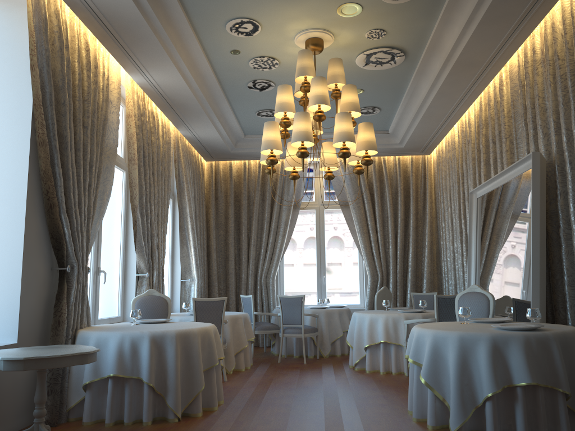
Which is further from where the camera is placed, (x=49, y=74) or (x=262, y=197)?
(x=262, y=197)

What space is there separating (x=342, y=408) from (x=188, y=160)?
6.03 metres

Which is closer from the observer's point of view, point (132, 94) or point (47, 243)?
point (47, 243)

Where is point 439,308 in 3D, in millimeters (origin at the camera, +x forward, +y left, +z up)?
(6528, -1991, -1226)

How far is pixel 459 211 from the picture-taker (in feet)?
29.8

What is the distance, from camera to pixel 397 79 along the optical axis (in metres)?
7.54

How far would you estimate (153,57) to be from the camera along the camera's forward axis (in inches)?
242

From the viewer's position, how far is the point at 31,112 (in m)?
4.72

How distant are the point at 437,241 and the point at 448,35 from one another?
5610 millimetres

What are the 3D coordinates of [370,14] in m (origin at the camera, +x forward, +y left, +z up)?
(5.72, -0.95, 2.31)

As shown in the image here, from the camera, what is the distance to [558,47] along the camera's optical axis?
5.33m

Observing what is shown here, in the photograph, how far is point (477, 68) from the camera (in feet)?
21.6

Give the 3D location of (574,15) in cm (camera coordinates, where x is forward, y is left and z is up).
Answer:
(498, -287, 200)

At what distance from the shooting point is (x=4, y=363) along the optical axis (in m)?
3.47

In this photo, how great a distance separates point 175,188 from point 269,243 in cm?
231

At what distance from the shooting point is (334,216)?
17733 millimetres

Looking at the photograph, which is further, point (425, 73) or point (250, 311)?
point (250, 311)

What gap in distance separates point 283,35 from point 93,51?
2.27 meters

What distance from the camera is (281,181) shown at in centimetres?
1098

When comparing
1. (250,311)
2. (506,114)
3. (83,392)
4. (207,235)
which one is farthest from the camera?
(207,235)

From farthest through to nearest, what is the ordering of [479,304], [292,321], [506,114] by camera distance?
[292,321], [506,114], [479,304]

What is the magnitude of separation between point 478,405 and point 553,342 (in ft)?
2.61

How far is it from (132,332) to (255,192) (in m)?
6.53
